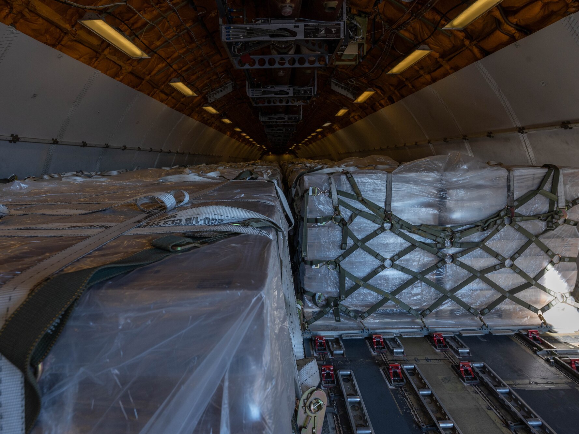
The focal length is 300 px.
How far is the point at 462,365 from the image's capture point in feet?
11.0

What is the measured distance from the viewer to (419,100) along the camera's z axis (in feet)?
30.4

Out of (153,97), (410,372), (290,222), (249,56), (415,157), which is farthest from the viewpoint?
(415,157)

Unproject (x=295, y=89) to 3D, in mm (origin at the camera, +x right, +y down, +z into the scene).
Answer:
(150, -3689, 8677)

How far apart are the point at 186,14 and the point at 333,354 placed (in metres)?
6.89

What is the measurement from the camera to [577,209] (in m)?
3.83

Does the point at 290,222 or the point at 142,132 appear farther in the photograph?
the point at 142,132

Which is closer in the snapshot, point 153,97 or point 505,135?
point 505,135

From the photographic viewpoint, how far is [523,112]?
5994 millimetres

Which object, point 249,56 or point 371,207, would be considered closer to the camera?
point 371,207

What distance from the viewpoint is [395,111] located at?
11.2m

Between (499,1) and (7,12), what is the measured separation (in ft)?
22.9

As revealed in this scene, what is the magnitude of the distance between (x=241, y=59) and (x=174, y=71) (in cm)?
412

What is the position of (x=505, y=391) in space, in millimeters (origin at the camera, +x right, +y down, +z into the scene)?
(2174, 1763, 3104)

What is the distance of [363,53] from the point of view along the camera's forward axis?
7818mm

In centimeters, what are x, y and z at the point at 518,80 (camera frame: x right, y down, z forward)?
(420, -252, 569)

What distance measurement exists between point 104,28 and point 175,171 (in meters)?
2.64

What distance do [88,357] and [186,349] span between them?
10.3 inches

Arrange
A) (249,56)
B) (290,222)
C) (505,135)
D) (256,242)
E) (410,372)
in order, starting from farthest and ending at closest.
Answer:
(505,135) → (249,56) → (290,222) → (410,372) → (256,242)

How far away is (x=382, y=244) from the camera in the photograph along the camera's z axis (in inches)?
143

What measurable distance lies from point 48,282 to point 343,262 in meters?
3.22

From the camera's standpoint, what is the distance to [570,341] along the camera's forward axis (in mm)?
3965

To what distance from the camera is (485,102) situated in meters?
6.86
